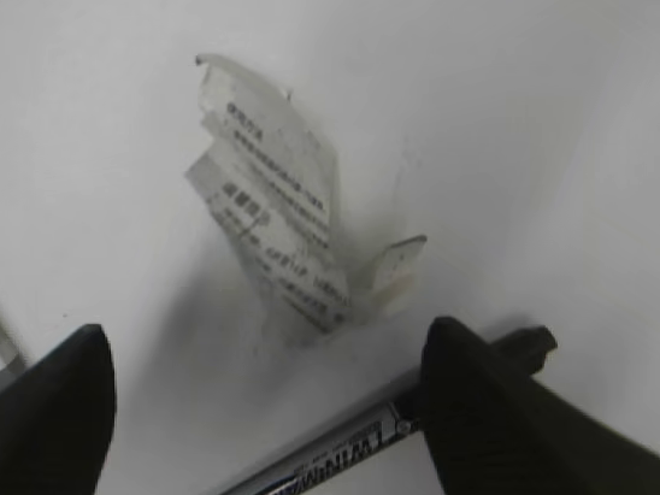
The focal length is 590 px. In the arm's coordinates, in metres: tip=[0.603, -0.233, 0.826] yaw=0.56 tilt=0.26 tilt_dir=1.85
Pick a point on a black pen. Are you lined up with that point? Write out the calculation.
Black pen: at (386, 423)
Where the gripper would land: (256, 305)
Gap right in the image ~ 0.036 m
Gap up in the image ~ -0.033 m
Image right, in the arm's axes = (cos(yaw), sin(yaw)) = (cos(0.56), sin(0.56)) = (0.847, 0.531)
Image up, in the arm's axes = (-sin(yaw), cos(yaw)) = (-0.531, 0.847)
Move = gap right * image right + gap up * image up = 0.036 * (0.847, 0.531) + (-0.033) * (-0.531, 0.847) = (0.048, -0.009) m
Target = tip + move = (0.603, -0.233) + (0.048, -0.009) = (0.651, -0.242) m
Length of the move = sqrt(0.048**2 + (-0.009)**2) = 0.049 m
Lined up (within 0.02 m)? 0.049 >= 0.02, so no
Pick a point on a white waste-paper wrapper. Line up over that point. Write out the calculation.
White waste-paper wrapper: at (270, 219)
Where the gripper would land: (256, 305)
Gap right in the image ~ 0.001 m
Gap up in the image ~ 0.029 m
Image right, in the arm's axes = (cos(yaw), sin(yaw)) = (cos(0.56), sin(0.56)) = (0.847, 0.531)
Image up, in the arm's axes = (-sin(yaw), cos(yaw)) = (-0.531, 0.847)
Move = gap right * image right + gap up * image up = 0.001 * (0.847, 0.531) + 0.029 * (-0.531, 0.847) = (-0.015, 0.025) m
Target = tip + move = (0.603, -0.233) + (-0.015, 0.025) = (0.588, -0.208) m
Length of the move = sqrt((-0.015)**2 + 0.025**2) = 0.029 m
Lined up already (within 0.02 m)? 0.029 >= 0.02, so no
